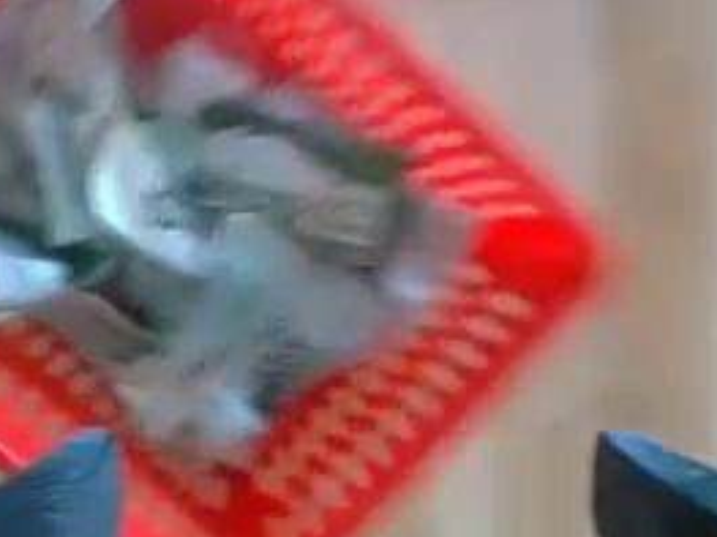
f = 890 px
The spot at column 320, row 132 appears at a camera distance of twenty-one centimetres.
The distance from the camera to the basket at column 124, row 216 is eighteen centimetres.
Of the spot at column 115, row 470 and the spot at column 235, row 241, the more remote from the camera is the spot at column 235, row 241.
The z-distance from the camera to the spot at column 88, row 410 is twenty centimetres.
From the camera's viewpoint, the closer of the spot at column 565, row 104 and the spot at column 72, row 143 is the spot at column 72, row 143.
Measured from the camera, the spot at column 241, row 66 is twenty-one centimetres away.
